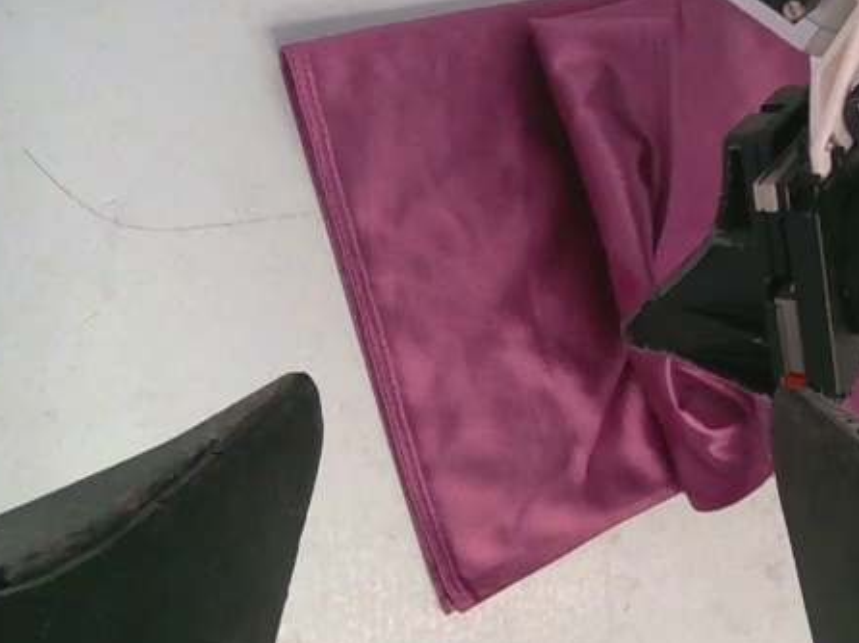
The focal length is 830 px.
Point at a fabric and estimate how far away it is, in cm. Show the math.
Pixel: (511, 126)
Edge pixels: (526, 2), (667, 498)
Span in the image = √((667 − 526)² + (498 − 2)²) = 516 px
True span ≈ 24.1 cm
Depth = focal length × true span / span in the image = 830 × 24.1 / 516 = 38.8 cm
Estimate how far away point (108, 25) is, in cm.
28.1
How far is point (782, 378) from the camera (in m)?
0.28
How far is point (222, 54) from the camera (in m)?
0.30
